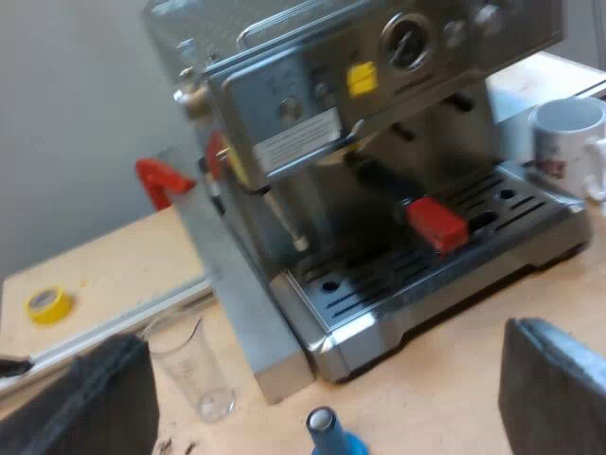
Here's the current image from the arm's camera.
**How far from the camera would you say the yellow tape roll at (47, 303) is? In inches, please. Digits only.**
29.3

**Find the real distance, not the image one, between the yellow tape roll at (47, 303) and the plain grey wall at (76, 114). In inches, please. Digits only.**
11.3

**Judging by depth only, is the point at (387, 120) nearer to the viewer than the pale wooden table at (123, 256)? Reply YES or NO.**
YES

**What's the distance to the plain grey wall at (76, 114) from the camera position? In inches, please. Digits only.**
33.4

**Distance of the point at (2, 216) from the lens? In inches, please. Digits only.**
34.1

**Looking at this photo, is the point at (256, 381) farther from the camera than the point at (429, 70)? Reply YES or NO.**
YES

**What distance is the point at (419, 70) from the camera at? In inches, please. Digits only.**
17.4

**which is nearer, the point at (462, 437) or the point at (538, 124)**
point at (462, 437)

